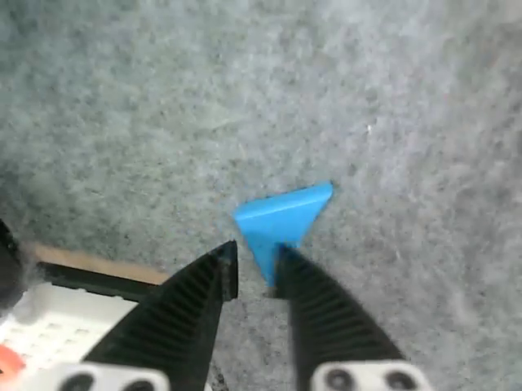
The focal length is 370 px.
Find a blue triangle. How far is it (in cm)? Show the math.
Location: (282, 218)
Edge pixels: (248, 201), (303, 236)
Span in pixels = √((303 - 248)² + (236 - 201)²) = 65 px
Actual span ≈ 2.3 cm
Depth = focal length · actual span / span in pixels = 370 · 2.3 / 65 = 13.1 cm
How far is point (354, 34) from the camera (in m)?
0.10
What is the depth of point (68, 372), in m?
0.07
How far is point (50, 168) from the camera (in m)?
0.13
